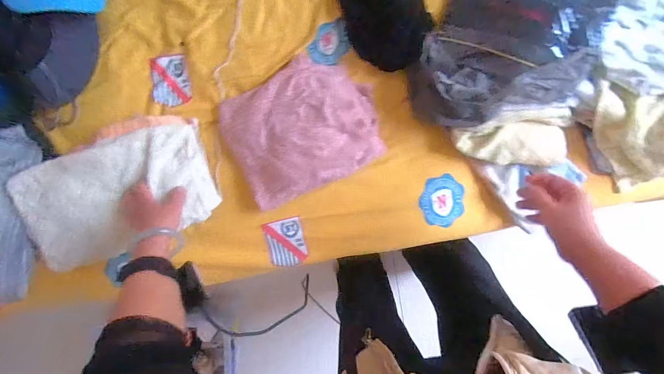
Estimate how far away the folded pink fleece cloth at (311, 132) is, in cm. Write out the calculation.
Edge pixels: (235, 161), (369, 90)
Actual span ≈ 25.5 cm
Span in pixels = √((369 - 235)² + (161 - 90)²) = 152 px
Focal length ≈ 330 px
Distance = focal length × actual span / span in pixels = 330 × 25.5 / 152 = 55.4 cm
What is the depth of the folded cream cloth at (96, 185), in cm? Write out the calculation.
Edge pixels: (25, 227), (207, 160)
Actual span ≈ 32.5 cm
Span in pixels = √((207 - 25)² + (227 - 160)²) = 194 px
Distance = focal length × actual span / span in pixels = 330 × 32.5 / 194 = 55.3 cm
